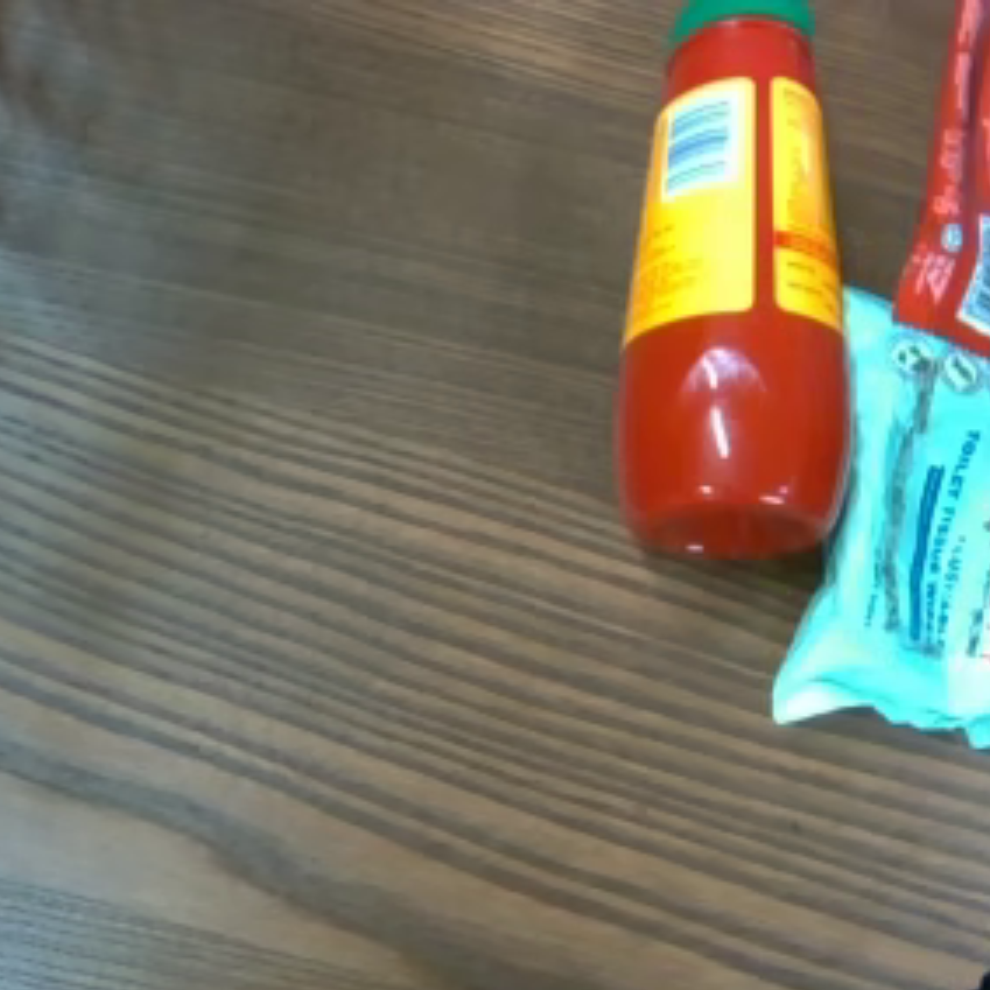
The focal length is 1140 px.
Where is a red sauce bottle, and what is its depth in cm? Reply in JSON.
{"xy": [739, 372], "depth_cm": 28.2}
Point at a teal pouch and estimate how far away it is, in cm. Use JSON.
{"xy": [918, 634], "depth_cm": 30.8}
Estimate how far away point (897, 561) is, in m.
0.308
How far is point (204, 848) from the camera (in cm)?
32.7
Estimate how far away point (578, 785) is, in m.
0.331
